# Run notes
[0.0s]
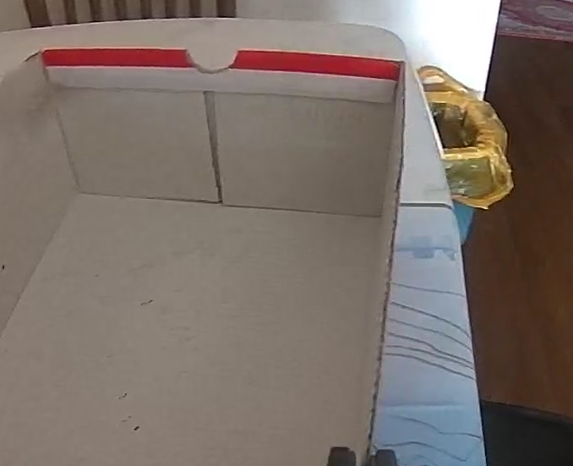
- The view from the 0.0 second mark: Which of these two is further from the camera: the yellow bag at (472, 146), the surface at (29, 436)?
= yellow bag at (472, 146)
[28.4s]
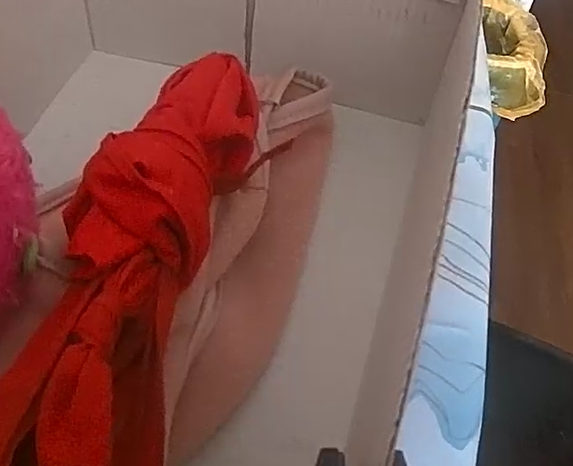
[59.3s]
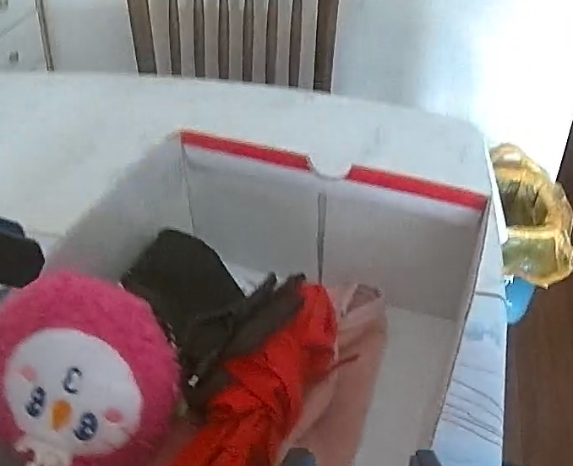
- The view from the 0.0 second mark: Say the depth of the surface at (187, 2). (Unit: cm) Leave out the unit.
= 120.3
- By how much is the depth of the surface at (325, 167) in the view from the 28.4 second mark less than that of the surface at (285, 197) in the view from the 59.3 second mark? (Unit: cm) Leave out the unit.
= 11.1
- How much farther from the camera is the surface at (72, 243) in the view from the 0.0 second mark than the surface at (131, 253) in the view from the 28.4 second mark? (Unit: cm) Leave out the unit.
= 17.9
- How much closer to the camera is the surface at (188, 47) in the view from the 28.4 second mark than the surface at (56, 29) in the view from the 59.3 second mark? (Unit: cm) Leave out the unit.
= 113.5
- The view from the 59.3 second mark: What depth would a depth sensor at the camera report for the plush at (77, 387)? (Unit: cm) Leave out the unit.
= 24.8
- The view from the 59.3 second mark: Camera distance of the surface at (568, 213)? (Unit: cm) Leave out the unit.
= 135.0
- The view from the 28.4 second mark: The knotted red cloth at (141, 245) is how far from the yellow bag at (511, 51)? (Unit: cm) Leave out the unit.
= 121.0
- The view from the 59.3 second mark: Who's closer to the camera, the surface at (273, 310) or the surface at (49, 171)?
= surface at (273, 310)
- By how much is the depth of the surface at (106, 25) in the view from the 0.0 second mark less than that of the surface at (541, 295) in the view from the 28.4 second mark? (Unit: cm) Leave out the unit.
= 54.5
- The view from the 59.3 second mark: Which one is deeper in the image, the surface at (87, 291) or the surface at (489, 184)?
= surface at (489, 184)
